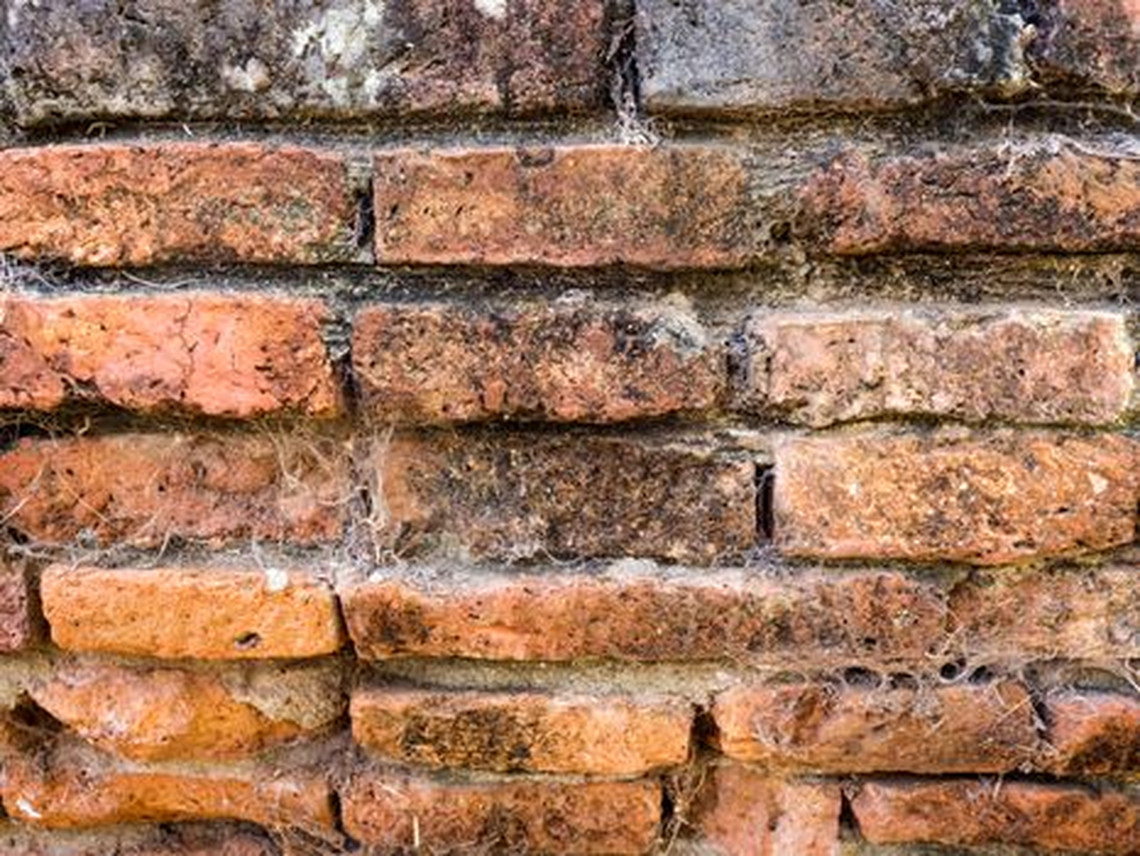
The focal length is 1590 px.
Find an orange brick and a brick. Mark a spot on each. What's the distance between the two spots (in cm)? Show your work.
Orange brick: pixel (566, 209), depth ≈ 81.3 cm
Brick: pixel (651, 619), depth ≈ 84.1 cm
Difference in the image plane ≈ 21.9 cm
Depth difference = 84.1 - 81.3 = 2.8 cm
Distance = √(difference in the image plane² + depth difference²) = √(21.9² + 2.8²) = 22.1 cm
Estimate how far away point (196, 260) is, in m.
0.833
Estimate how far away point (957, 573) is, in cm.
83.6
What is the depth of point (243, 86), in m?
0.817
